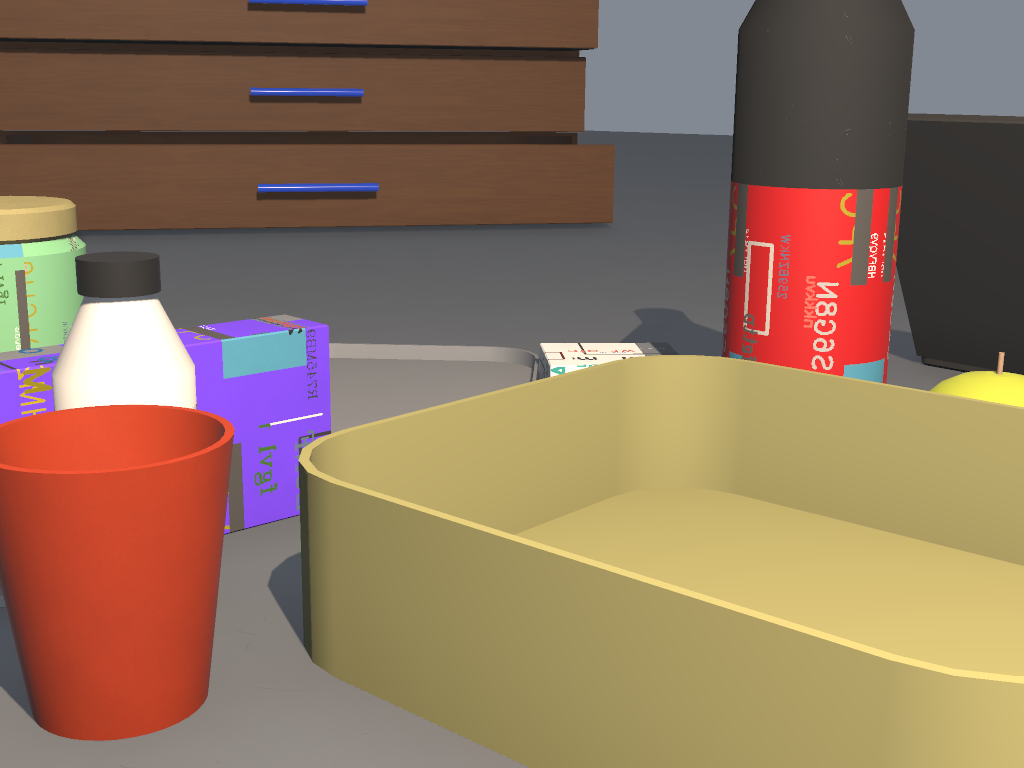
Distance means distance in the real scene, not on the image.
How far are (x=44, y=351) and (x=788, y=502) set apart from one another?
1.156 feet

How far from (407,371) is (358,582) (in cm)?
48.4

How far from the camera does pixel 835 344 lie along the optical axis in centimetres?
64.8

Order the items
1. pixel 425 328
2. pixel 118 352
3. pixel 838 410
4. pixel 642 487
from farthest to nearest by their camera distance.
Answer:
1. pixel 425 328
2. pixel 642 487
3. pixel 838 410
4. pixel 118 352

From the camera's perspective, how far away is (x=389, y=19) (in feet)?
5.855

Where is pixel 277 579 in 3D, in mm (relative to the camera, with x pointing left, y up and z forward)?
(99, -82, 537)

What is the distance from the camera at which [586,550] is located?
566 millimetres

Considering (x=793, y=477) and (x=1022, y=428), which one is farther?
(x=793, y=477)

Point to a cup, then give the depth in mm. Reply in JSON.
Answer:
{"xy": [113, 562], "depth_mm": 384}

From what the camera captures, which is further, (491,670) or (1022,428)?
(1022,428)

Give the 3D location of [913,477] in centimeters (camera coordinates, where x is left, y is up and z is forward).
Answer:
(-18.3, -4.3, 58.0)

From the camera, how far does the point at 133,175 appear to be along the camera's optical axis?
5.455 feet

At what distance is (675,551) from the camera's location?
56.6 centimetres

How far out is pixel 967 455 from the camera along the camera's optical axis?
1.843ft

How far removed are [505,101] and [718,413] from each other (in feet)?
4.408

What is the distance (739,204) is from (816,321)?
0.240 ft

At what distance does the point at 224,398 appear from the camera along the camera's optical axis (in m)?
0.575

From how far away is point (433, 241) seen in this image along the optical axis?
65.75 inches
